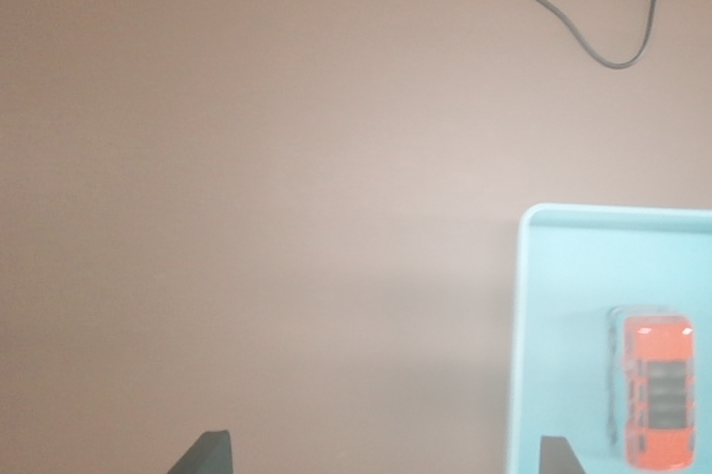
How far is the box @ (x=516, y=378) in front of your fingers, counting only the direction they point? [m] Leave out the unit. 0.181
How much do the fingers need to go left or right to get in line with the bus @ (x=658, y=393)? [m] right 0.178
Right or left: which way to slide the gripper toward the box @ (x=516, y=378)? right
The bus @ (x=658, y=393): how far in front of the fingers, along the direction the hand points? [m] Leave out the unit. 0.196
